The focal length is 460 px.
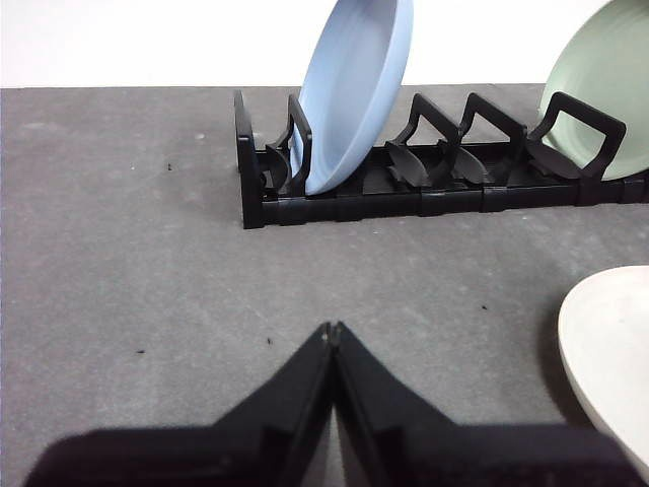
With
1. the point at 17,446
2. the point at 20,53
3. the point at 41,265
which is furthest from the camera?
the point at 20,53

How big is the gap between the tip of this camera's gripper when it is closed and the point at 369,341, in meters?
0.15

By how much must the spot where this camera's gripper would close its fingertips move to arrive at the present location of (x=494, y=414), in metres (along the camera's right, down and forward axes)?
(0.086, 0.063, 0.111)

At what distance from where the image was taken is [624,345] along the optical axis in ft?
0.92

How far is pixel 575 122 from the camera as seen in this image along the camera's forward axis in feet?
1.66

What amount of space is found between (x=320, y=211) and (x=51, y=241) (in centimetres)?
20.4

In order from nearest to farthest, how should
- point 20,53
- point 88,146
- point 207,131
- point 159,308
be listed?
point 159,308, point 88,146, point 207,131, point 20,53

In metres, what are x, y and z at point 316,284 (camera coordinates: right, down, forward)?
(-0.011, 0.028, 0.321)

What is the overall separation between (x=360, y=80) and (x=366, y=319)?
21.5 centimetres

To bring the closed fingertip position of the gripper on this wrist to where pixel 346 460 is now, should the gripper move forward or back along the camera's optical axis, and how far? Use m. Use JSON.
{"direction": "back", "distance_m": 0.030}

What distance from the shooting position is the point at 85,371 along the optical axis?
0.819 ft

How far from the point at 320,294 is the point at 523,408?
13.9 cm

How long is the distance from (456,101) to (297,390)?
675mm

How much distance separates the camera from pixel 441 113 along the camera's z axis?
408 mm

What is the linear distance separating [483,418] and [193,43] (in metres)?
0.61

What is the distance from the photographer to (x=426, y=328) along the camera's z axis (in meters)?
0.29

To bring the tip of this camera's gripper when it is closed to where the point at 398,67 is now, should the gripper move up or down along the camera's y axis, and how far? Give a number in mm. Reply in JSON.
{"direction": "up", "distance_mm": 143}

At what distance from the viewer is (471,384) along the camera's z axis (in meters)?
0.26

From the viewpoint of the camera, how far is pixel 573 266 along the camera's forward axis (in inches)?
14.10

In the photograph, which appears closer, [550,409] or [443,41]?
[550,409]

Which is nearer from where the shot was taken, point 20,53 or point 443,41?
point 20,53

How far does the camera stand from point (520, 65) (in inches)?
30.34

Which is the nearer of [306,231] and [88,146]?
[306,231]

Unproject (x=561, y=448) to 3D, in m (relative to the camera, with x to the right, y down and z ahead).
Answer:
(0.026, 0.024, 0.053)

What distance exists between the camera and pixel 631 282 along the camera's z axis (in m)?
0.31

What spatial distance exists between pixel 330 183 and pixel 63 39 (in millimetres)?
485

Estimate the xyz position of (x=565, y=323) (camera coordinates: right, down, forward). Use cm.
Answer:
(13.4, 4.5, 26.7)
